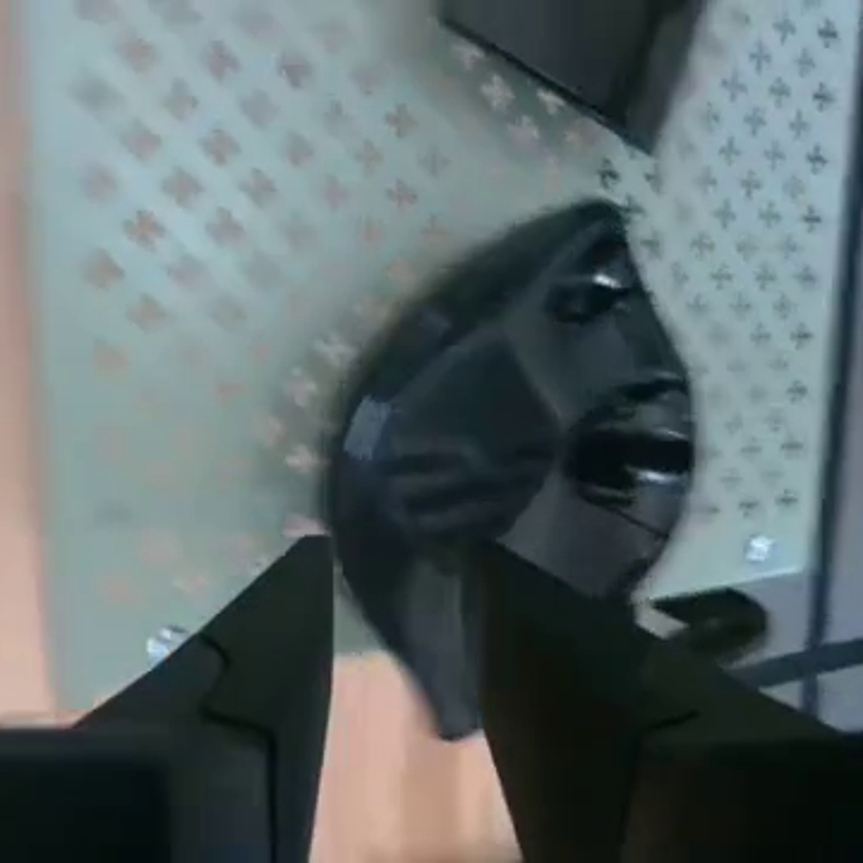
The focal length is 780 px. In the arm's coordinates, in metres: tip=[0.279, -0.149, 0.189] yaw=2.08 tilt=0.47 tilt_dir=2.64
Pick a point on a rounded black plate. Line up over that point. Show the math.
Rounded black plate: at (516, 456)
Going straight down, the gripper lands at: (260, 497)
Offset right in the image: about 0.047 m
Offset up in the image: about 0.009 m
Image right, in the arm's axes = (cos(yaw), sin(yaw)) = (cos(2.08), sin(2.08)) = (-0.487, 0.873)
Image up, in the arm's axes = (-sin(yaw), cos(yaw)) = (-0.873, -0.487)
Move = offset right * image right + offset up * image up = 0.047 * (-0.487, 0.873) + 0.009 * (-0.873, -0.487) = (-0.031, 0.037) m
Target = tip + move = (0.279, -0.149) + (-0.031, 0.037) = (0.248, -0.112) m
Length of the move = sqrt((-0.031)^2 + 0.037^2) = 0.048 m
Lined up already (within 0.02 m)? 0.048 >= 0.02, so no
